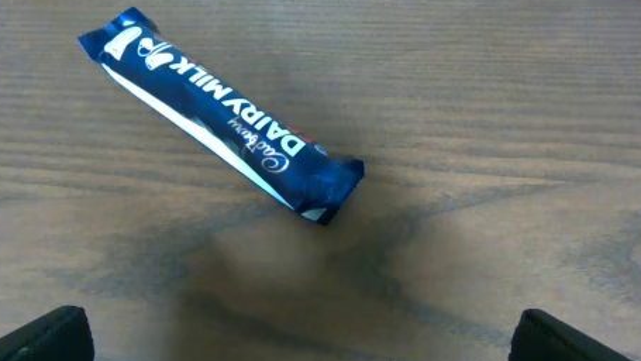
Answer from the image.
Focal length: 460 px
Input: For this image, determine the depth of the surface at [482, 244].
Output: Approximately 20.6 cm
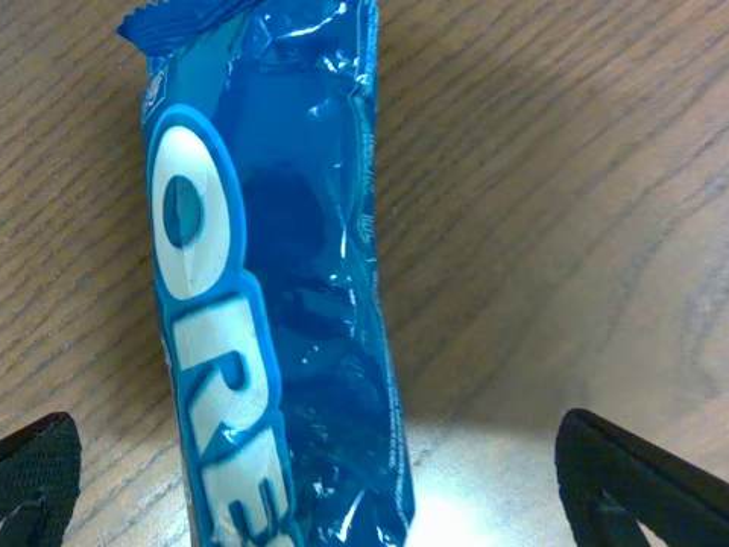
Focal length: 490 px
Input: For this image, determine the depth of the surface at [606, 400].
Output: Approximately 12.1 cm
